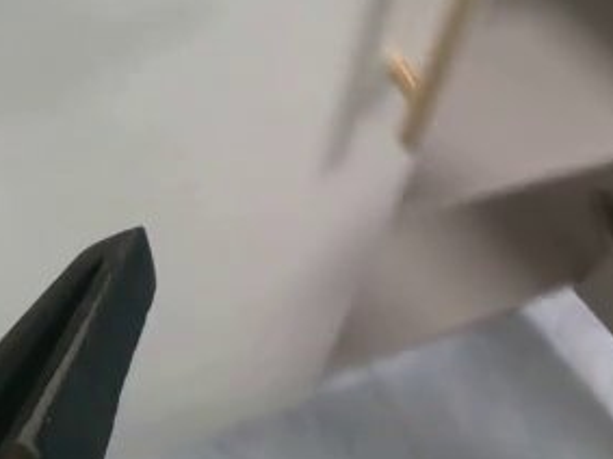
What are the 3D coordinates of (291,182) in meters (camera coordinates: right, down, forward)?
(-0.007, -0.024, 0.373)

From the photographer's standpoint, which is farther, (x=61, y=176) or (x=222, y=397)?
(x=222, y=397)

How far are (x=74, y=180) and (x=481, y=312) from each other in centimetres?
60.6

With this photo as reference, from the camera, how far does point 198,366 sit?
52.8 cm

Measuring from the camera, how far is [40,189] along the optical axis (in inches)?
11.57

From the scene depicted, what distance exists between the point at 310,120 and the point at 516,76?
356 mm

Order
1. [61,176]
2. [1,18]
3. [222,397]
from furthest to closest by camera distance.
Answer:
[222,397], [61,176], [1,18]

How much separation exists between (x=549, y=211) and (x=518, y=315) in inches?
5.96

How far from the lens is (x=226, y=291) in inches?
17.44

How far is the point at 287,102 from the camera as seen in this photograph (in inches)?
12.43

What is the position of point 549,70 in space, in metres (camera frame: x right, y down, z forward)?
(0.224, -0.146, 0.638)

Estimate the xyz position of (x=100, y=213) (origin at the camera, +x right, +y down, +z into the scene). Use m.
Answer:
(-0.091, -0.007, 0.325)

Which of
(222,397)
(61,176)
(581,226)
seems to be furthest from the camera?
(581,226)

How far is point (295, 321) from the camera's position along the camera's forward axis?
537 mm

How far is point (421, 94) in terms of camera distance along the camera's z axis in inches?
12.75

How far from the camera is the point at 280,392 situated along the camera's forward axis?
2.216 feet

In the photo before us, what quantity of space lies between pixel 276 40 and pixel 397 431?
638mm

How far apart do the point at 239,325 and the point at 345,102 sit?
0.705 ft

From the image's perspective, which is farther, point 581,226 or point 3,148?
point 581,226

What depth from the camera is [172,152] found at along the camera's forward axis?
31.0 cm

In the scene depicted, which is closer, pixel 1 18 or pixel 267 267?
pixel 1 18

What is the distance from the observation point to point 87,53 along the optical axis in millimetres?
249

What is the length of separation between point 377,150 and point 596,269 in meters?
0.530
